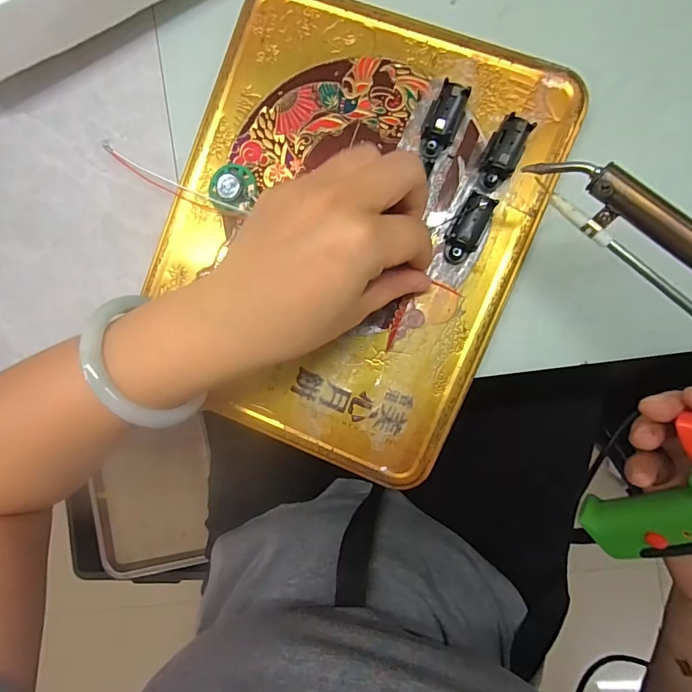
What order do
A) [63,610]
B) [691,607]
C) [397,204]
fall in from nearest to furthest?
1. [397,204]
2. [691,607]
3. [63,610]

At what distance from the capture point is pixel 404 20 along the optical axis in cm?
23.0

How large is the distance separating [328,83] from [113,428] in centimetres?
22.9

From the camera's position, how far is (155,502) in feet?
2.680

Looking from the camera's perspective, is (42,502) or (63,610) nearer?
(42,502)

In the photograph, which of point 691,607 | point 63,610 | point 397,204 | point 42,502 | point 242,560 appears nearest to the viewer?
point 397,204

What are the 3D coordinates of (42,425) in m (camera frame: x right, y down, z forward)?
(-0.158, 0.042, 0.214)

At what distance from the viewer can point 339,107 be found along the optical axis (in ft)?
0.766

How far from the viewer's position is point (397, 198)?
0.572 ft

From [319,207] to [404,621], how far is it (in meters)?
0.306

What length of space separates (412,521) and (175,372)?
0.912ft

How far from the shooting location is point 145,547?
80.9 centimetres

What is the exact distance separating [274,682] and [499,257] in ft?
0.811

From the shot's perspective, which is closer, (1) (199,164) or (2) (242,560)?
(1) (199,164)

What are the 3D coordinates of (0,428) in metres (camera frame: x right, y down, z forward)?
(-0.173, 0.041, 0.204)

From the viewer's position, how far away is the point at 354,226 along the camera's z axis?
0.166 m

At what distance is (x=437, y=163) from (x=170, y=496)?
0.811m

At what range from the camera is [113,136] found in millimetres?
258

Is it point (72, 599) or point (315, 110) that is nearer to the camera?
point (315, 110)

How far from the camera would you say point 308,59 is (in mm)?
234

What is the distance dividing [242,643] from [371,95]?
0.306m

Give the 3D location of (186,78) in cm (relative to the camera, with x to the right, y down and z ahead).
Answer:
(-9.6, -16.0, 25.1)

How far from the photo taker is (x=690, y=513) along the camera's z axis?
207 millimetres
